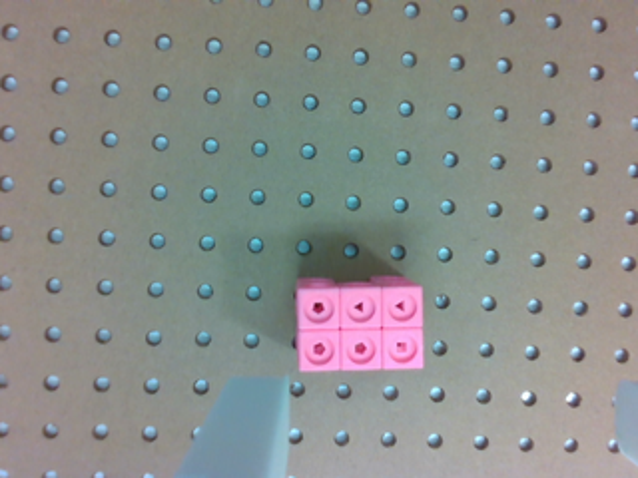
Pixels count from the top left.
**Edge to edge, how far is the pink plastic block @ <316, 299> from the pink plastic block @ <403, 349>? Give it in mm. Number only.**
22

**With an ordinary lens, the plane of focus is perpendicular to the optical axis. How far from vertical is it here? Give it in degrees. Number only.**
85

